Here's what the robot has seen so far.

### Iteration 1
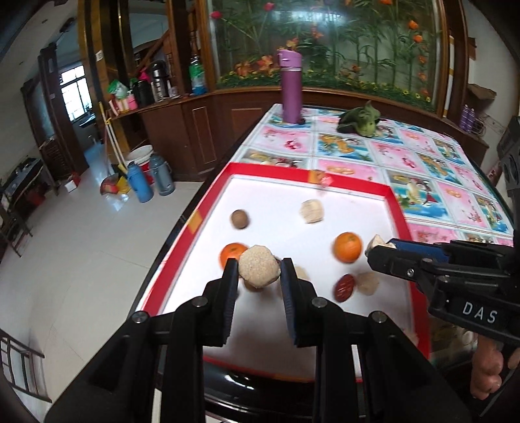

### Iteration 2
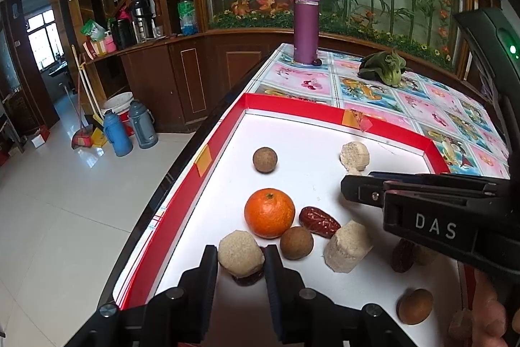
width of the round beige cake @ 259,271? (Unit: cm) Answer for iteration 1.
2.3 cm.
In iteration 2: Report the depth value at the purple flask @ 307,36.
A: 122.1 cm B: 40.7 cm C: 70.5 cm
B
